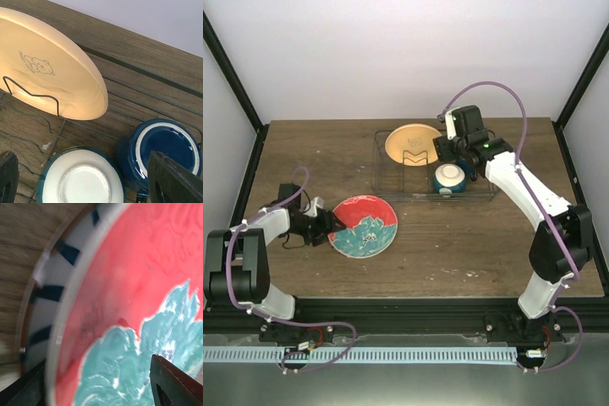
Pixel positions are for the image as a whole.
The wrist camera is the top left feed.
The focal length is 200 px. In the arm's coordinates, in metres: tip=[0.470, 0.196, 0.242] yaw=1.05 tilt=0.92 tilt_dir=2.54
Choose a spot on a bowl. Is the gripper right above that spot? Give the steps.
Bowl: pixel (82, 185)
Going straight down, the gripper lands at: (69, 179)
Gap right in the picture: about 0.014 m
Gap up in the picture: about -0.006 m
Picture right, in the arm's axes = (cos(yaw), sin(yaw)) = (cos(1.05), sin(1.05)) = (0.498, 0.867)
Picture up, in the arm's axes = (-sin(yaw), cos(yaw)) = (-0.867, 0.498)
Move = gap right * picture right + gap up * picture up = 0.014 * (0.498, 0.867) + (-0.006) * (-0.867, 0.498) = (0.012, 0.009) m
Goal = tip + move = (0.470, 0.196) + (0.012, 0.009) = (0.482, 0.205) m
Distance to move = sqrt(0.012^2 + 0.009^2) = 0.015 m
Lined up (within 0.02 m)? 0.015 < 0.02, so yes
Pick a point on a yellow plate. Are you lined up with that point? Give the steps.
Yellow plate: pixel (25, 56)
Going straight down, the gripper lands at: (69, 179)
Gap right in the picture: about -0.062 m
Gap up in the picture: about 0.138 m
Picture right, in the arm's axes = (cos(yaw), sin(yaw)) = (cos(1.05), sin(1.05)) = (0.498, 0.867)
Picture up, in the arm's axes = (-sin(yaw), cos(yaw)) = (-0.867, 0.498)
Move = gap right * picture right + gap up * picture up = -0.062 * (0.498, 0.867) + 0.138 * (-0.867, 0.498) = (-0.151, 0.015) m
Goal = tip + move = (0.470, 0.196) + (-0.151, 0.015) = (0.319, 0.211) m
Distance to move = sqrt((-0.151)^2 + 0.015^2) = 0.152 m
Lined up (within 0.02 m)? 0.152 >= 0.02, so no
